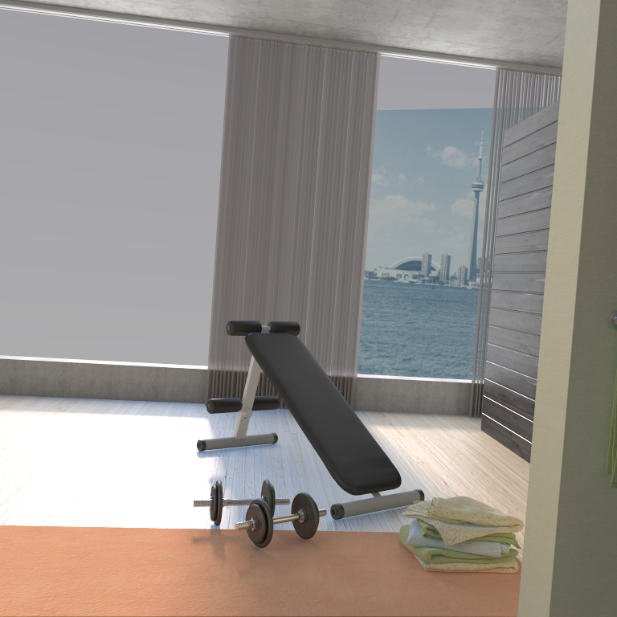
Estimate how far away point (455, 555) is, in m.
2.65
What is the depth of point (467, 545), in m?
2.67
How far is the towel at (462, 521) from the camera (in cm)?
269.7
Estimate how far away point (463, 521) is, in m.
2.68
